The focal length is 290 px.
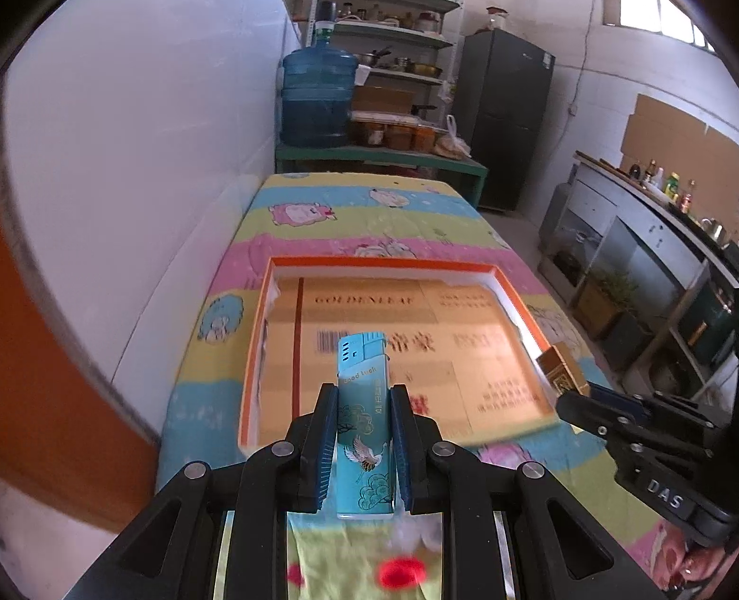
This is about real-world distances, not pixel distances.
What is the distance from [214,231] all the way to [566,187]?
6.144ft

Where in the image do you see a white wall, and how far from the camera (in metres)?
[134,181], 0.155 metres

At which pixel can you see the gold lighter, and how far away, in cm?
(561, 371), 15.1 cm

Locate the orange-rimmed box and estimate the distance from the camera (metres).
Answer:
(258, 334), 0.253 metres

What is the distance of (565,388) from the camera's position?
0.147 m

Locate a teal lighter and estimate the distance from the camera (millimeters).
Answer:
(364,418), 110 millimeters

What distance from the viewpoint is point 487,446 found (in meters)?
0.211

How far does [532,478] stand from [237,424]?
0.217 meters

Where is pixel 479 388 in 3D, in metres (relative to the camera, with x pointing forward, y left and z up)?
(0.260, -0.107, -0.084)

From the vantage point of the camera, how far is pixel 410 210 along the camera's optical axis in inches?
22.28

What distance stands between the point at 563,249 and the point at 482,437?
158.5 centimetres

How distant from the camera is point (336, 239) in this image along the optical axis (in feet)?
1.442

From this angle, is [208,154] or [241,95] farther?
[241,95]

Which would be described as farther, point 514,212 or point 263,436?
point 514,212

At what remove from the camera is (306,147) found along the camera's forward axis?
3.021 feet

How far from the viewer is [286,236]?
0.435 meters

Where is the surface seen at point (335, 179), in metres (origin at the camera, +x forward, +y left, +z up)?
(0.680, 0.084, 0.301)

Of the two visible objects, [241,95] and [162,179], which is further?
[241,95]

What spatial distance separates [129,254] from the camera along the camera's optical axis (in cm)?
16.1

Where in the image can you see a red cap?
[401,572]

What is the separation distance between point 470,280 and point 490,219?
74.77 inches

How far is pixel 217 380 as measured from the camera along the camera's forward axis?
9.08 inches
